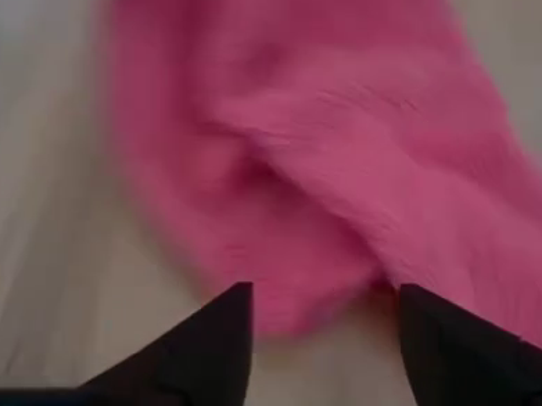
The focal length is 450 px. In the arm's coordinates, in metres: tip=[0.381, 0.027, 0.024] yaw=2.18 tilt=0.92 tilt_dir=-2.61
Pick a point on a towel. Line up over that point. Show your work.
Towel: at (331, 172)
Spot straight below the gripper: (318, 347)
Error right in the image ≈ 0.001 m
Error up in the image ≈ 0.042 m
Image right, in the arm's axes = (cos(yaw), sin(yaw)) = (cos(2.18), sin(2.18)) = (-0.572, 0.820)
Image up, in the arm's axes = (-sin(yaw), cos(yaw)) = (-0.820, -0.572)
Move = error right × image right + error up × image up = 0.001 × (-0.572, 0.820) + 0.042 × (-0.820, -0.572) = (-0.035, -0.023) m
New position = tip + move = (0.381, 0.027) + (-0.035, -0.023) = (0.346, 0.004) m
Distance to move = √((-0.035)² + (-0.023)²) = 0.042 m
Lined up before the move (within 0.02 m)? 0.042 ≥ 0.02, so no
